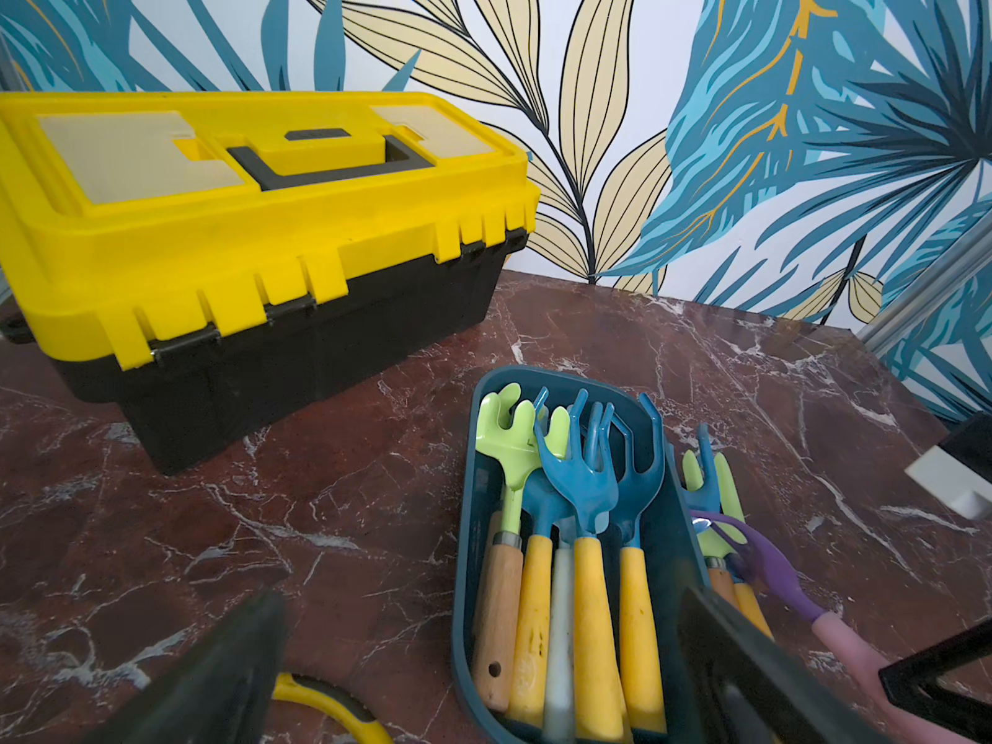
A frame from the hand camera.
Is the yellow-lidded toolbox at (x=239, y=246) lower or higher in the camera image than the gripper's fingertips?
higher
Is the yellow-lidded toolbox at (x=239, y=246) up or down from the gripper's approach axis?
up
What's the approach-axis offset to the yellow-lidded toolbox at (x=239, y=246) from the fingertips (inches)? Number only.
6.4
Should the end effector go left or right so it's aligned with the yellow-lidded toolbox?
left
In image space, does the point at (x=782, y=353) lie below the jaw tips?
no
